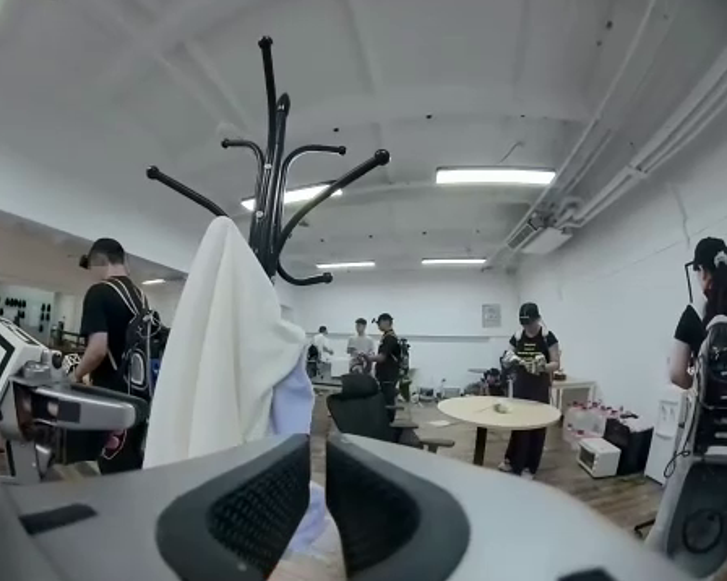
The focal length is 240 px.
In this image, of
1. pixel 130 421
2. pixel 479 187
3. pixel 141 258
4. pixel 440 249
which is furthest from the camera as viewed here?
pixel 440 249

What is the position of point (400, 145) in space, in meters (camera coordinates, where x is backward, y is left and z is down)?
(-2.959, -0.498, -1.821)

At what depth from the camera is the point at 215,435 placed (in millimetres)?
155

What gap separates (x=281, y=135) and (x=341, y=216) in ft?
13.639

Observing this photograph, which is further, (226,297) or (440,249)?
(440,249)

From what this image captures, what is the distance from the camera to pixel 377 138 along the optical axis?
2873 millimetres

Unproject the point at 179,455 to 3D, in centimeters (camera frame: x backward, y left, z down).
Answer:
(-14.3, 15.0, 13.7)

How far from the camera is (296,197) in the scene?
2.658 metres

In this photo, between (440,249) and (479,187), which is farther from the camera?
(440,249)

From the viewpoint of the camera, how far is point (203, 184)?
10.639 ft

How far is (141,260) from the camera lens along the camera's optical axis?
2487 millimetres

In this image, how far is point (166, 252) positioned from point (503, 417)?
13.911 ft

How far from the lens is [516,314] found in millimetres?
5298

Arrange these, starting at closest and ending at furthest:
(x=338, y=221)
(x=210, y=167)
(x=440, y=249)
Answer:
(x=210, y=167) → (x=338, y=221) → (x=440, y=249)

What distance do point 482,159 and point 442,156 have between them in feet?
1.790

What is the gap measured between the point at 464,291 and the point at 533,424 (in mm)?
4460

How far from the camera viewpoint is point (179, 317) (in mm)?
184

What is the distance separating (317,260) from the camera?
585.1 centimetres

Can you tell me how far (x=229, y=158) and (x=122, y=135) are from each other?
1.454 metres

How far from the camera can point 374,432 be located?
4.874 feet

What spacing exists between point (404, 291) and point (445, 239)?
4.849 feet

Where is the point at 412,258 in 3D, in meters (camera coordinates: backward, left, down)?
(-5.643, -1.118, -0.715)

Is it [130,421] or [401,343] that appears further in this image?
[401,343]
